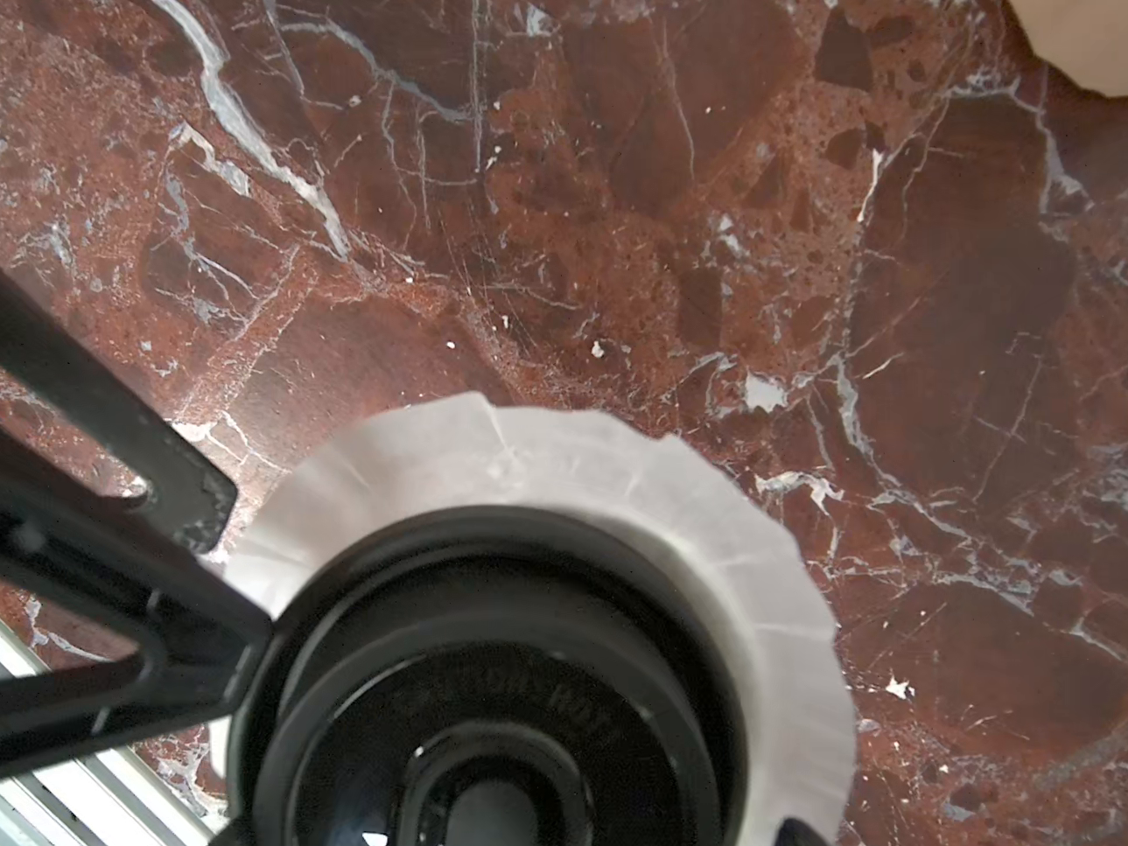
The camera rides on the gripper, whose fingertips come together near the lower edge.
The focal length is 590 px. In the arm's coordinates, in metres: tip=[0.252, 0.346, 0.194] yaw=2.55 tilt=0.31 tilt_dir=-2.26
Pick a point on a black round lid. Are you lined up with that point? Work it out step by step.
Black round lid: pixel (498, 799)
Going straight down, the gripper lands at: (516, 841)
Gap right in the picture ≈ -0.003 m
Gap up in the picture ≈ 0.011 m
Picture right, in the arm's axes = (cos(yaw), sin(yaw)) = (cos(2.55), sin(2.55)) = (-0.830, 0.558)
Picture up, in the arm's axes = (-sin(yaw), cos(yaw)) = (-0.558, -0.830)
Move = gap right × picture right + gap up × picture up = -0.003 × (-0.830, 0.558) + 0.011 × (-0.558, -0.830) = (-0.004, -0.011) m
Goal = tip + move = (0.252, 0.346) + (-0.004, -0.011) = (0.248, 0.335) m
Length of the move = √((-0.004)² + (-0.011)²) = 0.012 m
Lined up (within 0.02 m)? 0.012 < 0.02, so yes
